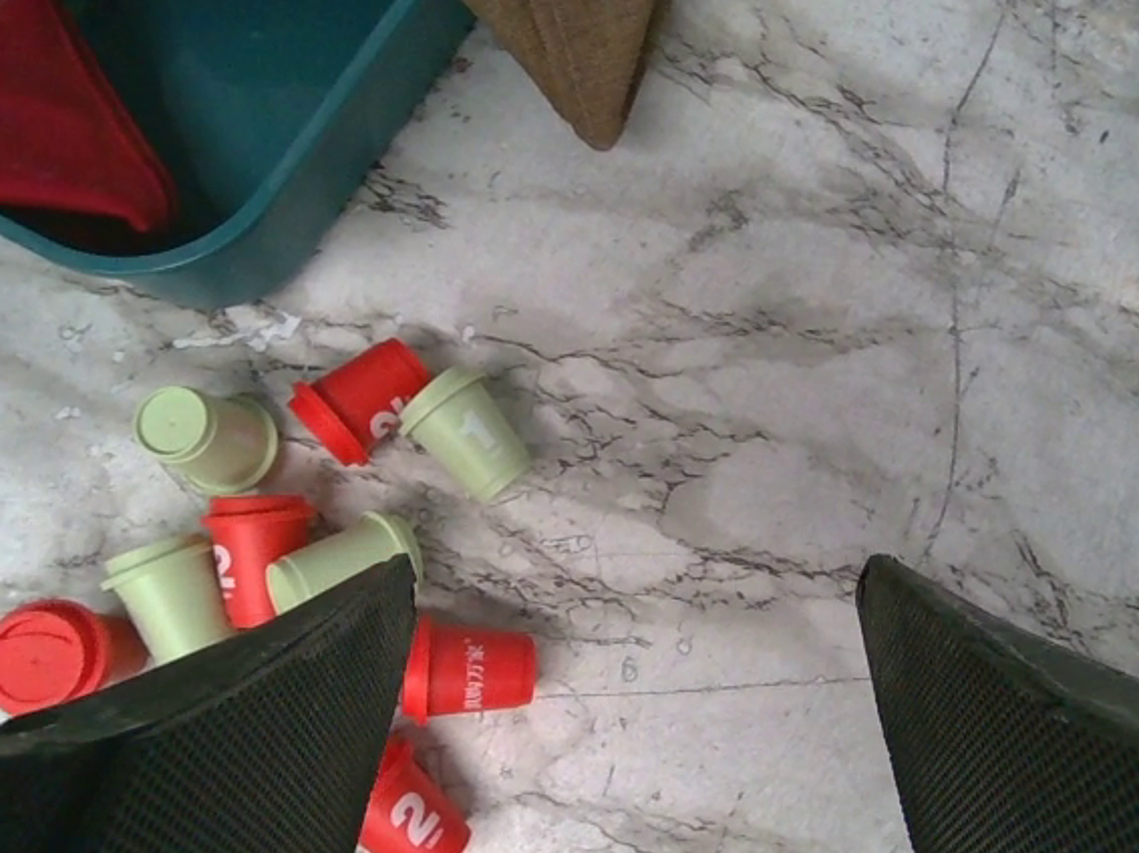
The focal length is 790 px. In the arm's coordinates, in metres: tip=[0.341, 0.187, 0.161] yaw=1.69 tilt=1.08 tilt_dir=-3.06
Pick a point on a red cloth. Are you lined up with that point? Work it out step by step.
Red cloth: pixel (73, 149)
Going straight down, the gripper lands at: (606, 615)
Gap right in the image ≈ -0.171 m
Gap up in the image ≈ 0.143 m
Image right, in the arm's axes = (cos(yaw), sin(yaw)) = (cos(1.69), sin(1.69)) = (-0.119, 0.993)
Image up, in the arm's axes = (-sin(yaw), cos(yaw)) = (-0.993, -0.119)
Move = gap right * image right + gap up * image up = -0.171 * (-0.119, 0.993) + 0.143 * (-0.993, -0.119) = (-0.122, -0.187) m
Target = tip + move = (0.341, 0.187) + (-0.122, -0.187) = (0.219, 0.000) m
Length of the move = sqrt((-0.122)^2 + (-0.187)^2) = 0.223 m
Lined up (within 0.02 m)? 0.223 >= 0.02, so no
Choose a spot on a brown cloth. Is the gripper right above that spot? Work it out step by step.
Brown cloth: pixel (584, 49)
Going straight down, the gripper lands at: (606, 615)
Gap right in the image ≈ -0.009 m
Gap up in the image ≈ 0.191 m
Image right, in the arm's axes = (cos(yaw), sin(yaw)) = (cos(1.69), sin(1.69)) = (-0.119, 0.993)
Image up, in the arm's axes = (-sin(yaw), cos(yaw)) = (-0.993, -0.119)
Move = gap right * image right + gap up * image up = -0.009 * (-0.119, 0.993) + 0.191 * (-0.993, -0.119) = (-0.189, -0.032) m
Target = tip + move = (0.341, 0.187) + (-0.189, -0.032) = (0.152, 0.155) m
Length of the move = sqrt((-0.189)^2 + (-0.032)^2) = 0.192 m
Lined up (within 0.02 m)? 0.192 >= 0.02, so no
